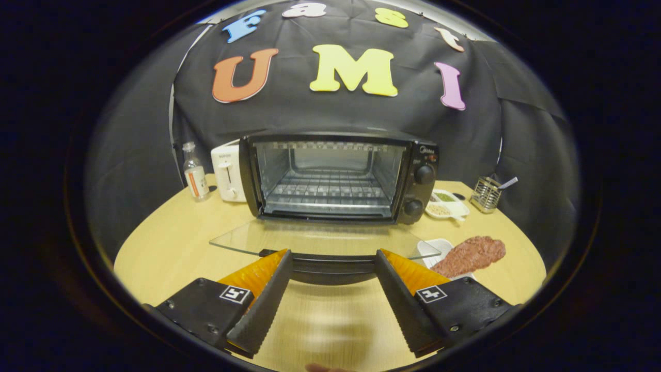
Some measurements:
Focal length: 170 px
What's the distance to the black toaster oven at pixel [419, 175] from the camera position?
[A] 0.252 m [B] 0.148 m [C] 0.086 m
A
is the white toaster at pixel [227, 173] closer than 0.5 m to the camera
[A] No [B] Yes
B
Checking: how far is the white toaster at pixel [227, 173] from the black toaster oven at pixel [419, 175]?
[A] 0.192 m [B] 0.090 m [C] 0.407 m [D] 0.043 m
C
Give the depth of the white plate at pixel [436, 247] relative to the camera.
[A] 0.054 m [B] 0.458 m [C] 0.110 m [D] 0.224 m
D
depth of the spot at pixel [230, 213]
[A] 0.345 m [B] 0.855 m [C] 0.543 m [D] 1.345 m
A
